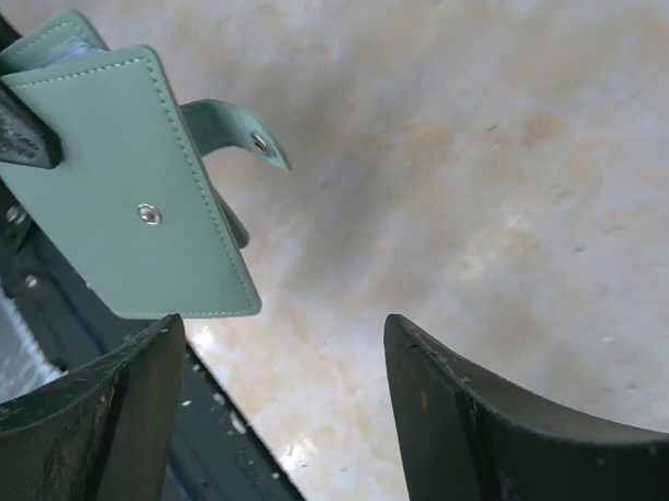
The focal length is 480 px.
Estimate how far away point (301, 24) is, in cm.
24.7
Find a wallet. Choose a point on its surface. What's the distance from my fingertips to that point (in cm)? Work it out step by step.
Where the fingertips would meet: pixel (285, 325), depth ~ 14.9 cm
Wallet: pixel (134, 216), depth ~ 16.3 cm
Ahead = object depth - fingertip depth = 16.3 - 14.9 = 1.4 cm
Right of the fingertips ~ -5.2 cm
Down from the fingertips ~ -3.5 cm
Distance = sqrt(ahead**2 + right**2 + down**2) = sqrt(1.4**2 + (-5.2)**2 + (-3.5)**2) = 6.4 cm
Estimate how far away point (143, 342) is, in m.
0.114
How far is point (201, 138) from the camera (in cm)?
16.8
